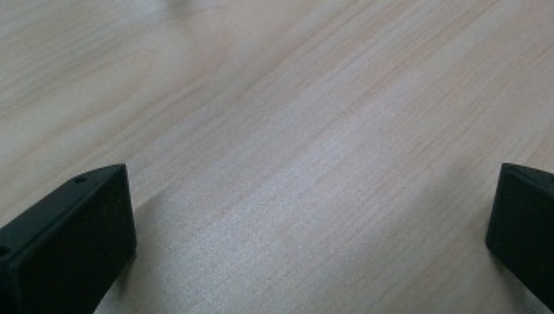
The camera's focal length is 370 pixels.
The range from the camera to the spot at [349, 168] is thirteen centimetres.
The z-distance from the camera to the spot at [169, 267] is twelve centimetres.
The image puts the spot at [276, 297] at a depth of eleven centimetres.
